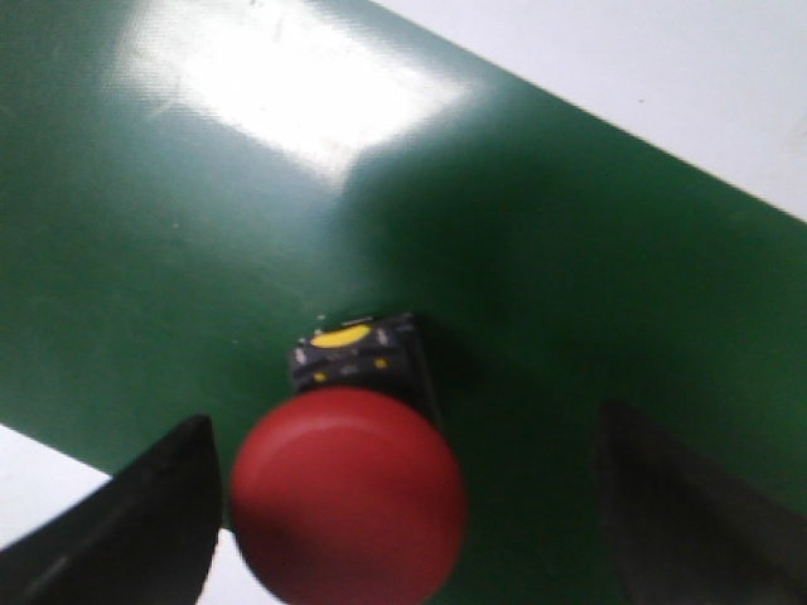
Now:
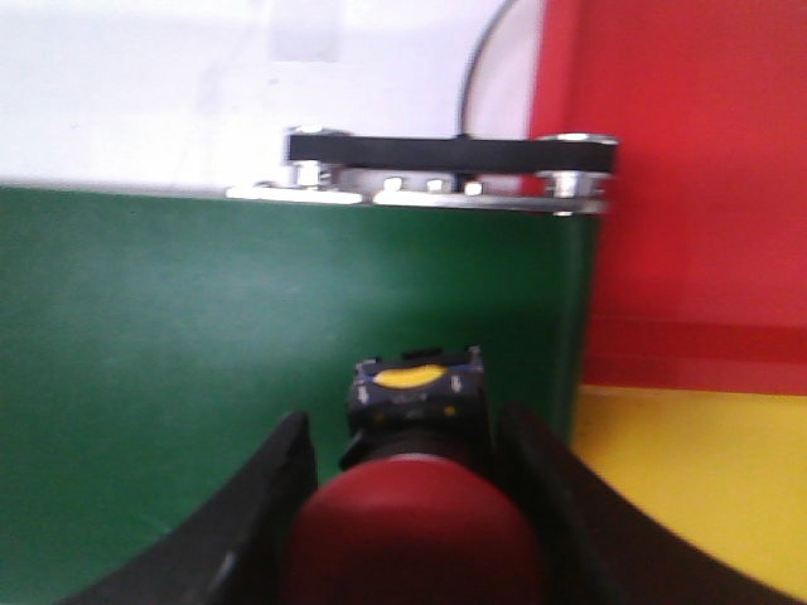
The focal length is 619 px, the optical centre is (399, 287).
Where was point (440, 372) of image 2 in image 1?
moved
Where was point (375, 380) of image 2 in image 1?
moved
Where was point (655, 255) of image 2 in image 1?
out of view
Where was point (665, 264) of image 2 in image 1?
out of view
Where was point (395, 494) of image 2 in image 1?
moved
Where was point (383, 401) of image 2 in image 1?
moved
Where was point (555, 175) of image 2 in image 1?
out of view
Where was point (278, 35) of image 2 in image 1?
out of view
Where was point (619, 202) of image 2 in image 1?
out of view
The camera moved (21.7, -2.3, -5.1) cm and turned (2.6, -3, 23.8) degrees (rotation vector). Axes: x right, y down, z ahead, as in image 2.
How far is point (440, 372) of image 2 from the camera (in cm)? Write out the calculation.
Same point in image 1: it moved, so can't triangulate
Estimated depth ≈ 11.4 cm
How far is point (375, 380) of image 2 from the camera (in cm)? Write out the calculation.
Same point in image 1: it moved, so can't triangulate
Estimated depth ≈ 11.4 cm
